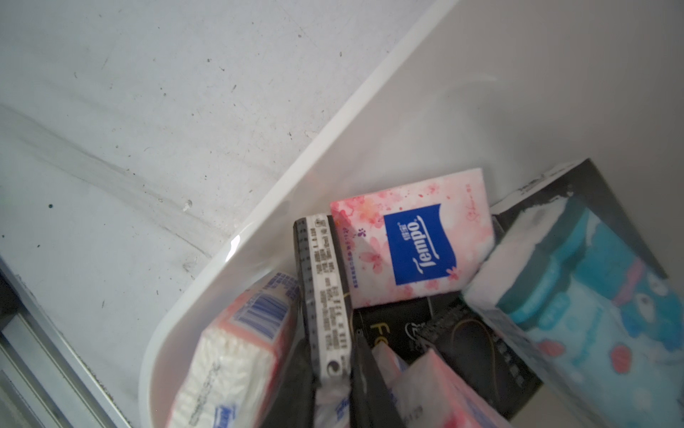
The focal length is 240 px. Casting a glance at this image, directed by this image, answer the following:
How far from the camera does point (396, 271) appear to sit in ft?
0.374

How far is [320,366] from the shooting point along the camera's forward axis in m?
0.074

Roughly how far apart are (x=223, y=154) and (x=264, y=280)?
81 millimetres

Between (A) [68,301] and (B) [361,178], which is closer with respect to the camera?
(B) [361,178]

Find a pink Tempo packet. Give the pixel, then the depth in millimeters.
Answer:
(411, 237), 114 millimeters

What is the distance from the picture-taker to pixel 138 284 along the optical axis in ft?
0.534

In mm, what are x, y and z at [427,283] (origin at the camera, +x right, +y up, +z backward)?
(44, -30, -112)

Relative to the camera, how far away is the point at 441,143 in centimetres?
13.7

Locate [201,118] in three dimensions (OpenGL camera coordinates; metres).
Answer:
(-0.085, 0.057, -0.154)

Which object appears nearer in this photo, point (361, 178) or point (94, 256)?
point (361, 178)

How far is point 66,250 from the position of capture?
167mm

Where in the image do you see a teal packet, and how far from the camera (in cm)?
[592, 281], 8.3 cm

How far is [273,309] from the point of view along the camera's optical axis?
0.324 feet

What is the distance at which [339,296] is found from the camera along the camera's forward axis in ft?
0.280

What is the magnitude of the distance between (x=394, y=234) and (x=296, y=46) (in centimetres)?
12.0

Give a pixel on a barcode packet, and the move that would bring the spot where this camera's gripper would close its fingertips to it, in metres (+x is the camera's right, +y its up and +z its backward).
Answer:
(240, 351), offset (-0.031, 0.010, 0.018)

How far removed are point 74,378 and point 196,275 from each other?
0.401 ft

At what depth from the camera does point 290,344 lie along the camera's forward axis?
97mm

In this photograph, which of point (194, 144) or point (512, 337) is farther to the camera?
point (194, 144)

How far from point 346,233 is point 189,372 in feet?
0.252

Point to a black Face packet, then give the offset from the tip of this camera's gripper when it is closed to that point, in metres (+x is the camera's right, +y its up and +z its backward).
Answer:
[392,326], offset (0.028, 0.000, -0.022)
